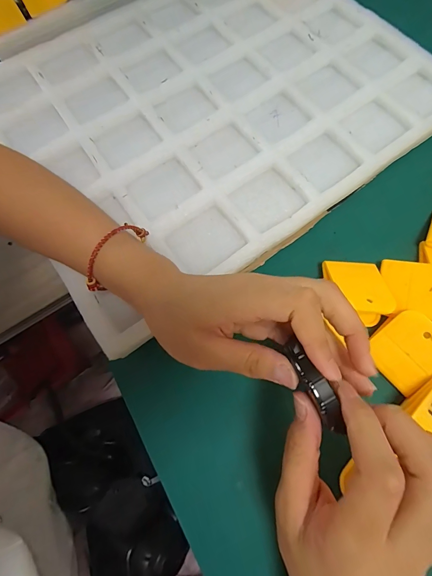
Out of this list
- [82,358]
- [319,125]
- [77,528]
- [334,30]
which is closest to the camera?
[319,125]

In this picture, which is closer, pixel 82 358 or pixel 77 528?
pixel 77 528

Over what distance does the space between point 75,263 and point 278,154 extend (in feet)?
0.68

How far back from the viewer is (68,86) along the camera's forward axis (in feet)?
1.09

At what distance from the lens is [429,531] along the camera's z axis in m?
0.13

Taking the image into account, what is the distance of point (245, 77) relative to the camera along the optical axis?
0.32m

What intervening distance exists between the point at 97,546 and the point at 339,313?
36.2 centimetres

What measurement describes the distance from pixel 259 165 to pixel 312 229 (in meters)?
0.08

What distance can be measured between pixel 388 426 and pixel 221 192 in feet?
0.72

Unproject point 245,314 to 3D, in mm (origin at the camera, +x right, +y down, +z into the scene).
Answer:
(17, 12, 170)

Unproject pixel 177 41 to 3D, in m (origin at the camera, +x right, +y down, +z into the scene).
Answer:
(-0.045, -0.290, 0.342)

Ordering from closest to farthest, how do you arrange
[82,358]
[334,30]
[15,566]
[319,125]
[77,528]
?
[15,566] < [319,125] < [334,30] < [77,528] < [82,358]

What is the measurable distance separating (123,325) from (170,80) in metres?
0.26

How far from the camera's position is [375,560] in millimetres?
142

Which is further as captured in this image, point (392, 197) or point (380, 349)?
point (392, 197)

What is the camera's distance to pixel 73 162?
313mm

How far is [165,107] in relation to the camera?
1.048 ft

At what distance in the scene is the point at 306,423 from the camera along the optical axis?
6.78 inches

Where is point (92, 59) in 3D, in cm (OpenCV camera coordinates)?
(-13.7, -25.8, 33.7)

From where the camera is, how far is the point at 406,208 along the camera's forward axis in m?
0.29

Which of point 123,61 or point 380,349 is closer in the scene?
point 380,349

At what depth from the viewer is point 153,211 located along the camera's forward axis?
0.926 feet

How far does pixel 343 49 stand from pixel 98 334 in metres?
0.38
